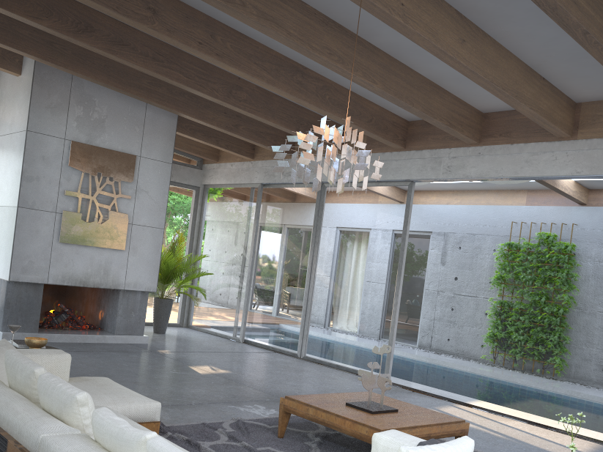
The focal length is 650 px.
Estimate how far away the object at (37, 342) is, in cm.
537.3
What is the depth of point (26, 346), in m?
5.543
